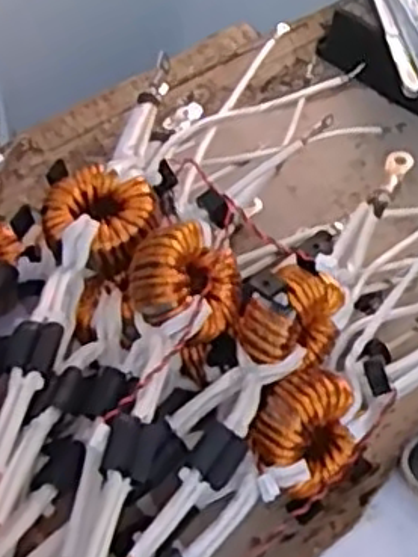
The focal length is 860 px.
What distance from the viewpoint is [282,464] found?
1.836 feet

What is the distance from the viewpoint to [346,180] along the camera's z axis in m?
0.844

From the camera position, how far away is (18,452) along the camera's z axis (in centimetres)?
52.9

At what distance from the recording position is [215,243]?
0.594m

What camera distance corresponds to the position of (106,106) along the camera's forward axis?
2.930ft

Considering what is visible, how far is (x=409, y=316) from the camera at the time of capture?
706mm

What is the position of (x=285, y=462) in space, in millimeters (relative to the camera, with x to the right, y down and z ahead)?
(50, 114, 559)

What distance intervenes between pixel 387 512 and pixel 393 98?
45.6 centimetres

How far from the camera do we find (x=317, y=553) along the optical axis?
573mm

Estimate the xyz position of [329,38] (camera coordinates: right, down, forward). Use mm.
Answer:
(143, -285, 985)

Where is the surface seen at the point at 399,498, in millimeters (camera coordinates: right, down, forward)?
(128, 146, 590)

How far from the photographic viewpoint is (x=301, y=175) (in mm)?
846

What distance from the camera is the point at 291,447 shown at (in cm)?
55.9
